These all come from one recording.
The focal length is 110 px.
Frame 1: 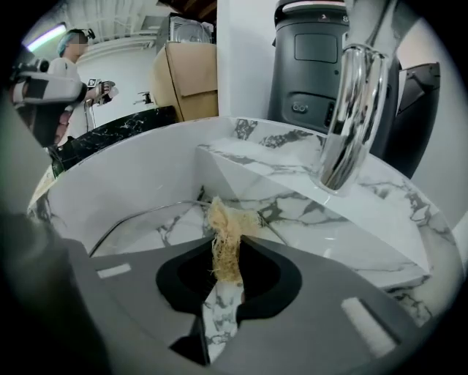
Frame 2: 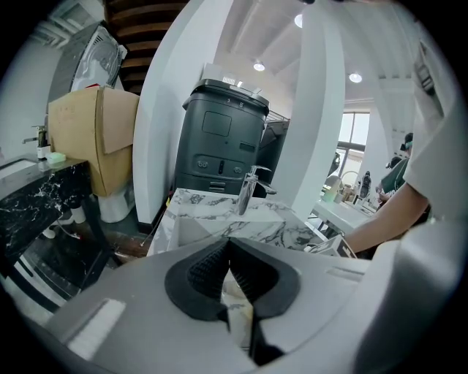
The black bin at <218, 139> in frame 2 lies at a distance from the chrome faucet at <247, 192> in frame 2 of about 42.6 centimetres.
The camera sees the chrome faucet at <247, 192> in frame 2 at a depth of 34.3 centimetres.
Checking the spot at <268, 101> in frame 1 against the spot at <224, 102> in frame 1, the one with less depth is the spot at <224, 102> in frame 1.
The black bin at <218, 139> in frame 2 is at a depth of 62.2 centimetres.
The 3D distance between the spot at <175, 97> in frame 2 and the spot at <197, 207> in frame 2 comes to 84.4 centimetres.
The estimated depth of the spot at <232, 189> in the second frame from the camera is 76.6 centimetres.
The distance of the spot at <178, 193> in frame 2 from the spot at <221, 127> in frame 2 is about 46.9 centimetres.
